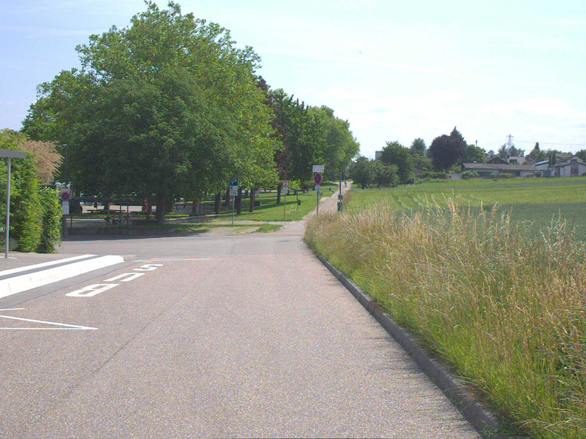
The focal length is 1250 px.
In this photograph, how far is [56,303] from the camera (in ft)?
63.9

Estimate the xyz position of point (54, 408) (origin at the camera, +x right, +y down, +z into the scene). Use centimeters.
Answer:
(-176, 139, 928)

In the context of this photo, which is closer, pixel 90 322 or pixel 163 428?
pixel 163 428

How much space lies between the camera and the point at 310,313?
1800cm

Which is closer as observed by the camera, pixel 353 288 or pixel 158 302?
pixel 158 302

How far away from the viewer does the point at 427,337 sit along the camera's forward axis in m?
12.8

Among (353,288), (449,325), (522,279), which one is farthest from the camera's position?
(353,288)

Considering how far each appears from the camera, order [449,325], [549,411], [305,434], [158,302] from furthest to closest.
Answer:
[158,302] > [449,325] > [305,434] > [549,411]

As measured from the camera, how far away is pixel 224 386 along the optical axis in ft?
34.3

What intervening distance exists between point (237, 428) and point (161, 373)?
287cm

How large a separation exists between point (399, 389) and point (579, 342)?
3693 mm

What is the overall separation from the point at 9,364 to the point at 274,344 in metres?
3.13

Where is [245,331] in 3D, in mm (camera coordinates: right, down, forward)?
(-570, 1355, 15234)

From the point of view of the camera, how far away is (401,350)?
13186 millimetres

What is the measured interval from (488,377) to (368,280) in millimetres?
14362

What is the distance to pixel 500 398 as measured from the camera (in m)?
8.36

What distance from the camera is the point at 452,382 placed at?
10.2m

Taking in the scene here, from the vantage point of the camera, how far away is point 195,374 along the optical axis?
37.0ft

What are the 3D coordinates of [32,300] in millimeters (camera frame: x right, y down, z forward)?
(-4207, 1300, 20270)

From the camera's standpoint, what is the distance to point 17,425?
27.9ft

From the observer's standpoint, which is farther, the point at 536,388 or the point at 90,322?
the point at 90,322

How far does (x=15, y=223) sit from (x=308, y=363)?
2692 cm

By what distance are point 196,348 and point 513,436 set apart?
635 centimetres
